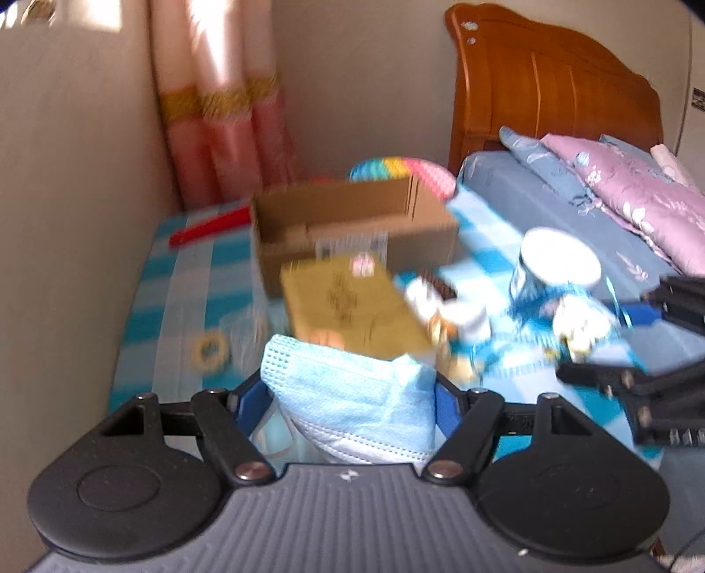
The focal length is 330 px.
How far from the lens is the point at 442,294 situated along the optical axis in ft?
1.036

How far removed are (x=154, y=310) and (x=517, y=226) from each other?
0.956 m

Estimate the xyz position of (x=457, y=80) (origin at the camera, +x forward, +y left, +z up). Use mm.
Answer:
(972, -402, 792)

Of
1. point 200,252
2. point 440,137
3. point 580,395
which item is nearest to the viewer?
point 580,395

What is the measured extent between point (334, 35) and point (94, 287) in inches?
42.89

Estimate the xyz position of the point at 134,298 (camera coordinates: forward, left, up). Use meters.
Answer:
(0.364, 0.279, -0.003)

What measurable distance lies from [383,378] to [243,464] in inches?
2.63

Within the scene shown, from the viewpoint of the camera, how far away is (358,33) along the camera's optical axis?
0.881 meters

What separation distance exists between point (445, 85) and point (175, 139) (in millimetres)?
1044

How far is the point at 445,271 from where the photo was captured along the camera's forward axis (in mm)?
391

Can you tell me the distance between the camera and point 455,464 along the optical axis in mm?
61

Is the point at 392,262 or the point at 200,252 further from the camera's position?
the point at 200,252

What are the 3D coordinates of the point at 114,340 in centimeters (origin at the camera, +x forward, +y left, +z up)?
(29.7, 26.1, -5.0)

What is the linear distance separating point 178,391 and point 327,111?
109.7 centimetres

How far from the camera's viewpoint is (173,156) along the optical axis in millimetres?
563

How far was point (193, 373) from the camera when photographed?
28.3 centimetres

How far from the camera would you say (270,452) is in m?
0.224

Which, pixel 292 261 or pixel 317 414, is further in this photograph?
pixel 292 261

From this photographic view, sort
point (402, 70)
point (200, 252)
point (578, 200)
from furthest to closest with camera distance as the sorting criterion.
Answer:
point (402, 70) > point (578, 200) > point (200, 252)

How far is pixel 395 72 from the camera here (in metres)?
1.009

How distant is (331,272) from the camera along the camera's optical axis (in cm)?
29.1

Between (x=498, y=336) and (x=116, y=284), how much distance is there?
43.3cm

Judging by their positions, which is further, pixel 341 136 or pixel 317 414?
pixel 341 136
